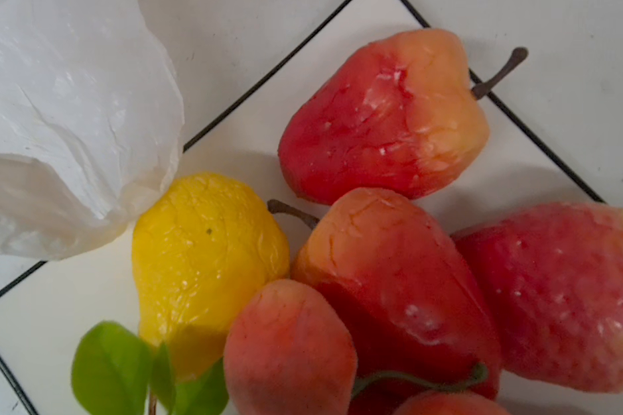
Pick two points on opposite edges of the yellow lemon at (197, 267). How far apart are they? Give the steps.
Real size: about 5.4 cm
Opposite edges: (139, 330), (262, 200)
Apparent size = sqrt((262 - 139)^2 + (330 - 200)^2) = 179 px
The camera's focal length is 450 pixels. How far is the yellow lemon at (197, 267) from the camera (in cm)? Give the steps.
Distance = focal length * real size / apparent size = 450 * 5.4 / 179 = 13.6 cm
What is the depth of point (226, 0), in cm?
22.3
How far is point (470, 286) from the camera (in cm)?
13.3
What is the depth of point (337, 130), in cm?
15.7
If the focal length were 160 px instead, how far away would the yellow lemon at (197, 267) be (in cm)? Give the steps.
Distance = focal length * real size / apparent size = 160 * 5.4 / 179 = 4.8 cm
